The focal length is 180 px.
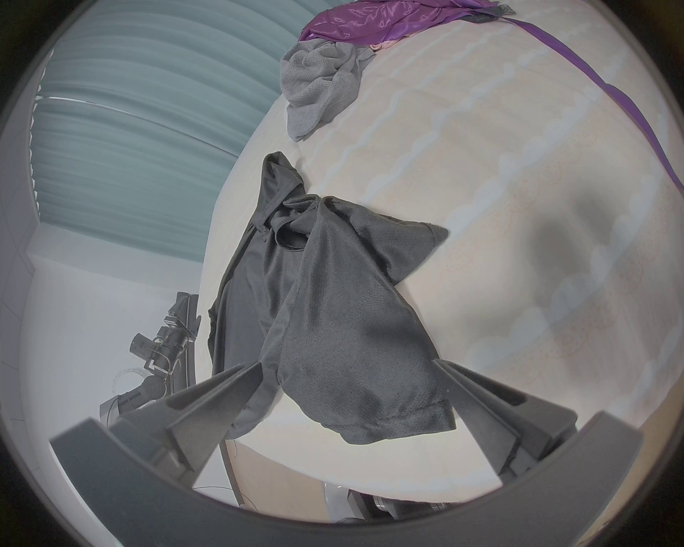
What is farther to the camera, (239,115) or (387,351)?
(239,115)

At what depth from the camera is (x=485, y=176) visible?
95 millimetres

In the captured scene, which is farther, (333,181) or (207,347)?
(207,347)

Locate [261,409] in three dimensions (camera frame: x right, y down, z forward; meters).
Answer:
(-0.112, 0.190, 0.209)

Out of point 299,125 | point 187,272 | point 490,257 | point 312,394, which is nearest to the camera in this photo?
point 490,257

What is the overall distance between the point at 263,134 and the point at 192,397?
2.827 feet

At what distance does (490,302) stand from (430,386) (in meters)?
0.060

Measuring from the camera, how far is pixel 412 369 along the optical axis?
0.340ft

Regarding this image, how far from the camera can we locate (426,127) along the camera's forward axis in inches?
5.13

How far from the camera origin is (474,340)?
0.088 m

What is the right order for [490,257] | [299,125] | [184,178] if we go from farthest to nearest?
[184,178]
[299,125]
[490,257]

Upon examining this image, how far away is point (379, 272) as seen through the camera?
12.9cm

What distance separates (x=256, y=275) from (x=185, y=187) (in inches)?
71.91

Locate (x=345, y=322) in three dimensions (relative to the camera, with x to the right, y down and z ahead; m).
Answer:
(0.003, 0.038, 0.141)

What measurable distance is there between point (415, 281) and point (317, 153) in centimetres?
24.1

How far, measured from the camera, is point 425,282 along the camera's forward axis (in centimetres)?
11.6

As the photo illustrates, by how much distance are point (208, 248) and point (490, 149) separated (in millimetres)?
1151

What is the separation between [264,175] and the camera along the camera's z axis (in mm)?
275

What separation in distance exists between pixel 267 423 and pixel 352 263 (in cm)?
25.7

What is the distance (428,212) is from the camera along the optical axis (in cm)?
12.2

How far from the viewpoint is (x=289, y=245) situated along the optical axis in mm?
228

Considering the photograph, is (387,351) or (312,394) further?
(312,394)

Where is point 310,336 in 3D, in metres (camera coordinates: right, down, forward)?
(-0.027, 0.056, 0.156)
